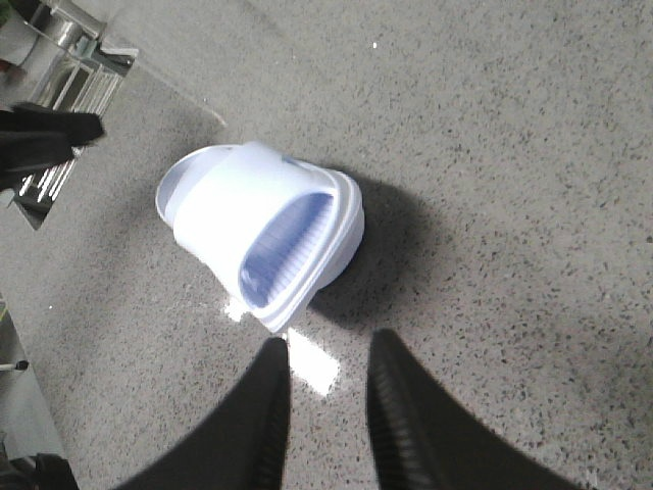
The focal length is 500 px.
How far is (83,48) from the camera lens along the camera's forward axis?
3.288ft

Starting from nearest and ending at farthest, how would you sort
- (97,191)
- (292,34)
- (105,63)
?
(292,34) → (97,191) → (105,63)

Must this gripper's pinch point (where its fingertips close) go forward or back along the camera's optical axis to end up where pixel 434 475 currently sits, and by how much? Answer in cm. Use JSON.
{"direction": "back", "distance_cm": 5.5}

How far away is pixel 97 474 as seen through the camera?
0.438 meters

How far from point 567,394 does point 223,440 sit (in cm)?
20.2

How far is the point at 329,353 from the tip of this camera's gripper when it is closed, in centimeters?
21.3

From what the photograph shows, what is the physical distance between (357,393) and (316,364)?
0.039 m

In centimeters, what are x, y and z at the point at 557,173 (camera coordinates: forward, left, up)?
(27.3, -12.3, 3.3)

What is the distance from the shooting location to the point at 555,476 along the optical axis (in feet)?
0.204

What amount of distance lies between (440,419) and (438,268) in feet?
0.738

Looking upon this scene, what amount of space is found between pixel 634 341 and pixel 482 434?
0.184m

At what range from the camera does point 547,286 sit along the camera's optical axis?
252 mm

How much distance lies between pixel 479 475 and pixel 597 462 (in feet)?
0.615

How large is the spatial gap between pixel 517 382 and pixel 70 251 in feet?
2.043

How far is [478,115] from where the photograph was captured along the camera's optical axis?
32.3 centimetres

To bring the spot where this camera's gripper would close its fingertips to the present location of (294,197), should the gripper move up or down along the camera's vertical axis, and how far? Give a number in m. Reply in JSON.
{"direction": "up", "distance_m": 0.053}

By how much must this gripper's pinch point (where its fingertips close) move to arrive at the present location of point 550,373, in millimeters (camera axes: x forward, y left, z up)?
(119, -102, -33)

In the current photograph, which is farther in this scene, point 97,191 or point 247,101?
point 97,191

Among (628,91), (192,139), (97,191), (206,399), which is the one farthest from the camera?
(97,191)

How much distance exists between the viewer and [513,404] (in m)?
0.241

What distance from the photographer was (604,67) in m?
0.280

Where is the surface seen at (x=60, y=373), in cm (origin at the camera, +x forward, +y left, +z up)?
(55.7, 29.8, -15.3)

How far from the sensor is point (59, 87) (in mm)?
1138

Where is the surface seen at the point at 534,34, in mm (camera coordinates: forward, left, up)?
(320, -129, 127)

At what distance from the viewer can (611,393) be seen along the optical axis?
21.7 centimetres

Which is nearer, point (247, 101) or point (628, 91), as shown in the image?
point (628, 91)
